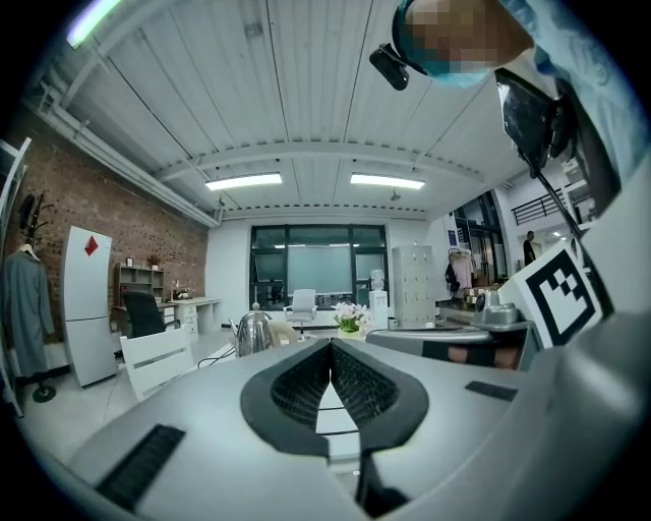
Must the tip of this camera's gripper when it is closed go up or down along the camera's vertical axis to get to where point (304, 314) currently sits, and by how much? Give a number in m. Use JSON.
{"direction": "down", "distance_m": 0.869}

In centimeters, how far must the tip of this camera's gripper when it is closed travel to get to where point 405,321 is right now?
349.2

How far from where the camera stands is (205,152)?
1.546 metres

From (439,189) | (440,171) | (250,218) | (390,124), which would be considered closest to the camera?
(390,124)

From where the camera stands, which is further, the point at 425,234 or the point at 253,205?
the point at 425,234

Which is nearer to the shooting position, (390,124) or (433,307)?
(390,124)

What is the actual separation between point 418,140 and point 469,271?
3.625 meters

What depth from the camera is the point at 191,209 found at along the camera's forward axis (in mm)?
2298

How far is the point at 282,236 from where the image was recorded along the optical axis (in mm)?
3831

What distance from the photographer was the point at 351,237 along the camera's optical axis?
12.812 feet

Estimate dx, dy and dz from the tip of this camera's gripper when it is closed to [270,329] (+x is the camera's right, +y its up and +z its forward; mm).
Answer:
(-179, -144, 311)

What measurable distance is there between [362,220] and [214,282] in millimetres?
3975

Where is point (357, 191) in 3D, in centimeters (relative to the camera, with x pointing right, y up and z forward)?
(60.6, 144.6, 292.7)

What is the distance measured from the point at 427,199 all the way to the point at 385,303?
259.4 centimetres

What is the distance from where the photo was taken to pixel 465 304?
291.0 centimetres

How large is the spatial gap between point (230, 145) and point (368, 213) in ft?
10.254

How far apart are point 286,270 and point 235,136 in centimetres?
284.3

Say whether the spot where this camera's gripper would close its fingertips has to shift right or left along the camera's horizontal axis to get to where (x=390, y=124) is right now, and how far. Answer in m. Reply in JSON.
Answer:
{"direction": "right", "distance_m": 0.732}

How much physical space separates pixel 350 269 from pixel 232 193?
10.361 ft

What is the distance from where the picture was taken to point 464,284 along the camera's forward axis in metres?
3.219

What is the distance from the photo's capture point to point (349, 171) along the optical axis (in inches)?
90.81

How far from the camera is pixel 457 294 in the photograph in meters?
3.226

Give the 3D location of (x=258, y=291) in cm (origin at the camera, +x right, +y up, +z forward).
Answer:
(-172.1, -72.1, 362.0)

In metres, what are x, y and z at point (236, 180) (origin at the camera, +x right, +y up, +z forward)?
(-1.282, 1.159, 1.824)

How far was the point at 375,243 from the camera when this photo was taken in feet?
13.025

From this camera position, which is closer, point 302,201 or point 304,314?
point 304,314

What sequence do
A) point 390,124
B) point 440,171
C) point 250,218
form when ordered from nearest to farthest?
point 390,124 → point 440,171 → point 250,218
